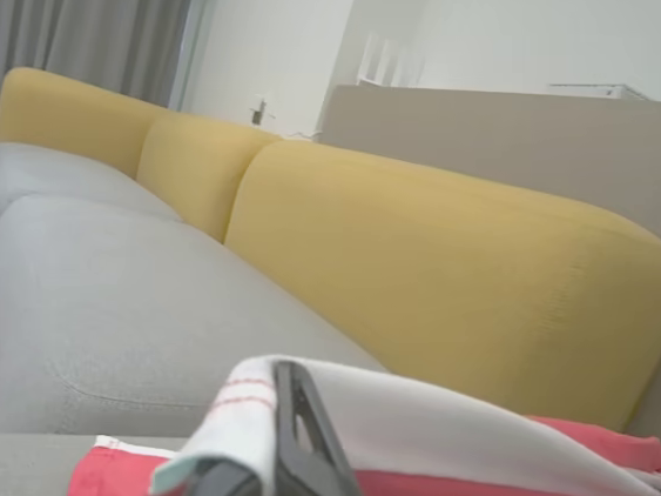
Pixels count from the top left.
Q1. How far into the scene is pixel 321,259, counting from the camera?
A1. 126 cm

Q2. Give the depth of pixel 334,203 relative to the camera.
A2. 126 cm

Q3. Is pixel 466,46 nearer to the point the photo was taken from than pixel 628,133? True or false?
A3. false

